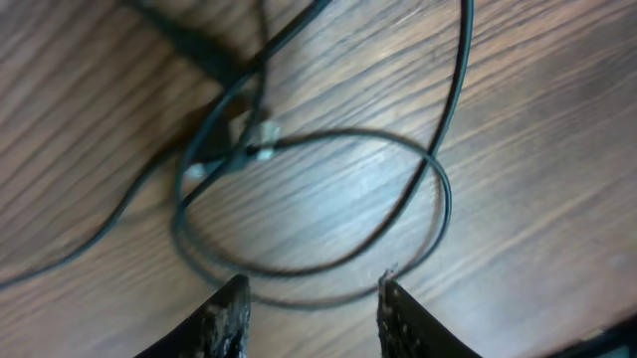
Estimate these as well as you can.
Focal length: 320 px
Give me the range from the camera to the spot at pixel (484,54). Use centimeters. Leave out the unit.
15.4
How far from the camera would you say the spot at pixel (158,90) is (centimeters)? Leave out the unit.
13.7
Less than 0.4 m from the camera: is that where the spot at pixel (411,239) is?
Yep
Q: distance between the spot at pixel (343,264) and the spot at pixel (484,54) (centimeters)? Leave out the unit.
14.2
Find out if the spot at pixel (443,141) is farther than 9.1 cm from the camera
Yep
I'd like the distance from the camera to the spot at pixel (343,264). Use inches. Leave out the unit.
8.2
